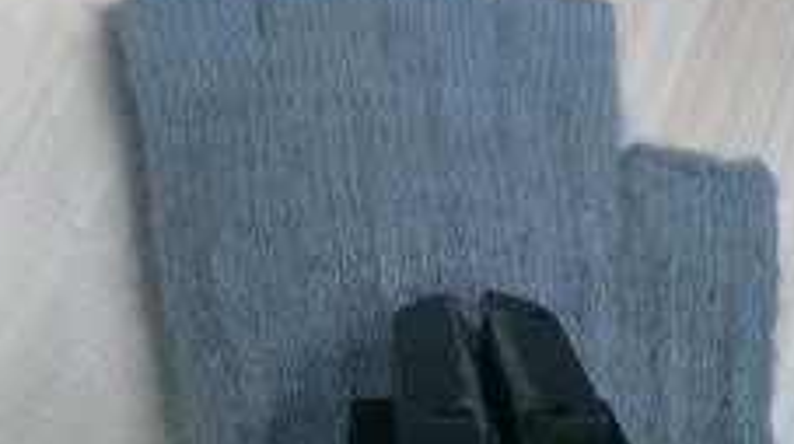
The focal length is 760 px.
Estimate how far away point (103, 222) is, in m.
0.140
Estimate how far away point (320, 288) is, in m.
0.120
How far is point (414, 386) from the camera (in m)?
0.084
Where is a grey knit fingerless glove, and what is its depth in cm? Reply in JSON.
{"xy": [362, 208], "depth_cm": 12.6}
